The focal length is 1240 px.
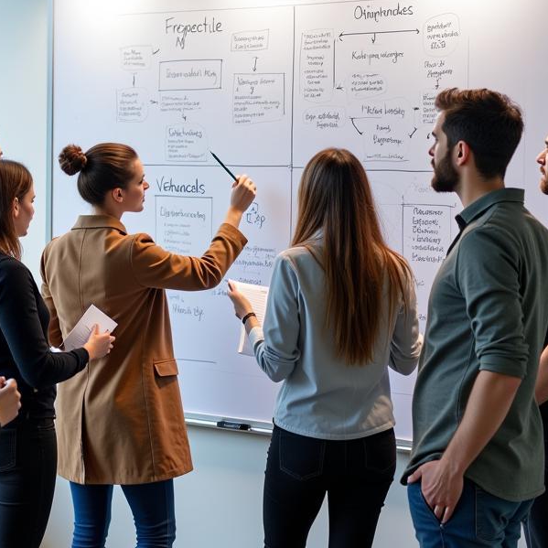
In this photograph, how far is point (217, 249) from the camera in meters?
3.71

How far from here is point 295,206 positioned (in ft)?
13.4

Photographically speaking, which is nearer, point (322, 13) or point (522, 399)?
point (522, 399)

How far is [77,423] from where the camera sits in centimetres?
358

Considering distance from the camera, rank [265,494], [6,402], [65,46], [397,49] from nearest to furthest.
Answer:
[6,402] < [265,494] < [397,49] < [65,46]

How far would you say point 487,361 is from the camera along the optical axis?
2.60m

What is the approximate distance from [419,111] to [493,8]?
0.38m

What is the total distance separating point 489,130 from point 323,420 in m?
0.89

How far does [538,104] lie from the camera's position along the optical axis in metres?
3.66

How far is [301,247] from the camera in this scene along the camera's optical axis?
3.16 meters

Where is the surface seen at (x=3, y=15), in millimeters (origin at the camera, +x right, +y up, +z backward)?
(-1064, 1018, -4827)

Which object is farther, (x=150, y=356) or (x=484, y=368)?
(x=150, y=356)

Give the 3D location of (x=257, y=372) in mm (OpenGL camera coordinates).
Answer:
(-56, -332, -4200)

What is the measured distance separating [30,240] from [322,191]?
1927 millimetres

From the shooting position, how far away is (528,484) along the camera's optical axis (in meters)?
2.72

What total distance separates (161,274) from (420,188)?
34.9 inches

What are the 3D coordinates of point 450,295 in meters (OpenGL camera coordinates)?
(0.38, -0.05, -2.69)

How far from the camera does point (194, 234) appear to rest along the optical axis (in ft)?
14.2

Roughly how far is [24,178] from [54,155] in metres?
1.44

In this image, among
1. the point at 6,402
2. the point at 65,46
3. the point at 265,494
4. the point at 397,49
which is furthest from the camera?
the point at 65,46

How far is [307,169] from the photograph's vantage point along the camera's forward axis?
3.24 m

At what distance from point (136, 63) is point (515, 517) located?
235 centimetres

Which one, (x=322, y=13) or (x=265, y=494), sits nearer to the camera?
(x=265, y=494)
